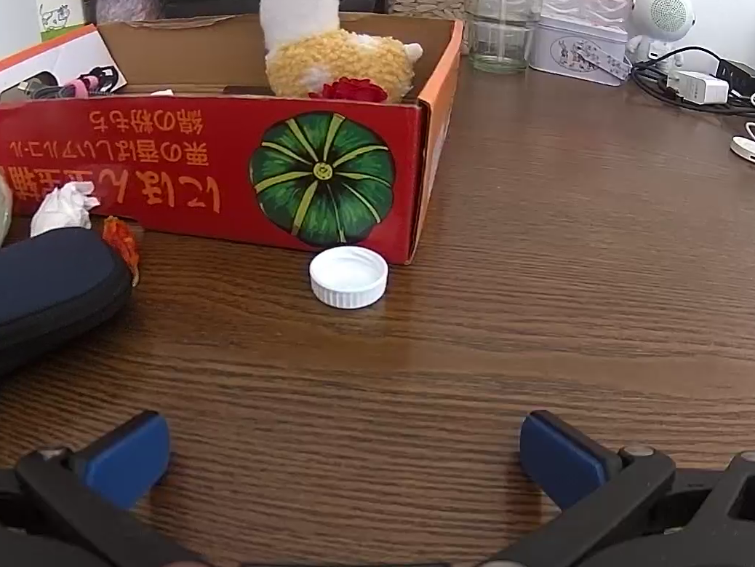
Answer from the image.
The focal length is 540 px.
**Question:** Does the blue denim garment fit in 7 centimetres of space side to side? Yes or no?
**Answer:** can't see any blue denim garment

